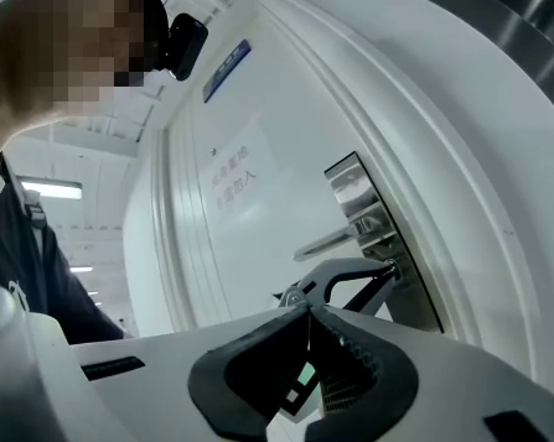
range to the spot at pixel column 228, row 97 - 57.7 centimetres.
lock plate (x, y) - column 352, row 192
the spot at pixel column 254, row 176 range from camera - 46.0 centimetres.
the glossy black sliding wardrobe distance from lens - Not in frame.
